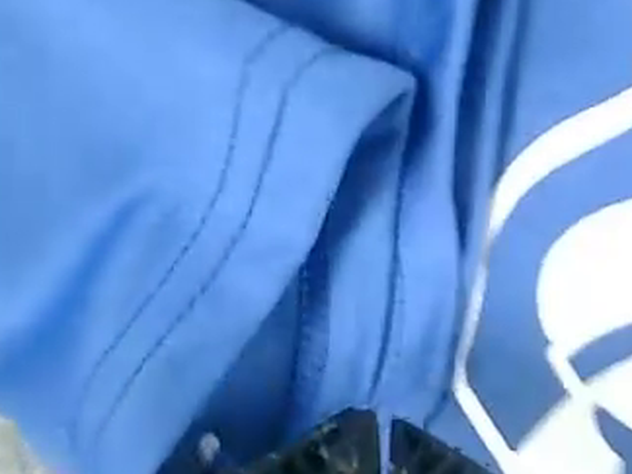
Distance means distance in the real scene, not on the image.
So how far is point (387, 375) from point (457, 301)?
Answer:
about 0.7 inches
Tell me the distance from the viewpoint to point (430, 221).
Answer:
about 5.7 inches
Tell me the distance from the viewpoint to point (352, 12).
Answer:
about 5.5 inches
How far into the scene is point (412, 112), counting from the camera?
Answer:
about 5.6 inches
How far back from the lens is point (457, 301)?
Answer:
about 5.9 inches
